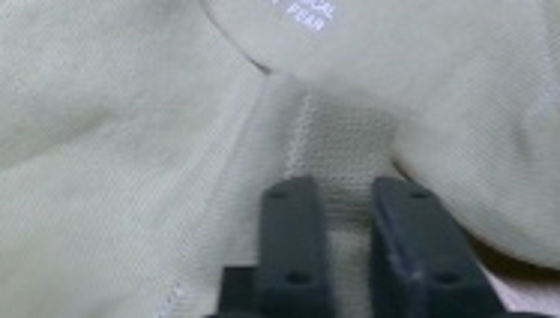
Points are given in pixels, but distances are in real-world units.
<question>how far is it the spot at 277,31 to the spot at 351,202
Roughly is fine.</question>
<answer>5cm.</answer>
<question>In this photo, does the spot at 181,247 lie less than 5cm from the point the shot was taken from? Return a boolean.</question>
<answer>False</answer>
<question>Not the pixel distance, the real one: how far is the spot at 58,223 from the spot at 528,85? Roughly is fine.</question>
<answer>9cm.</answer>
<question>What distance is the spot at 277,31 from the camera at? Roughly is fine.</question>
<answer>13cm.</answer>
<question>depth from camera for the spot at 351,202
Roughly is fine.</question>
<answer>10cm.</answer>
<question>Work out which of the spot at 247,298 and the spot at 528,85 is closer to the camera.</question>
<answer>The spot at 247,298.</answer>
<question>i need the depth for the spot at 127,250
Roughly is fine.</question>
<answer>11cm.</answer>
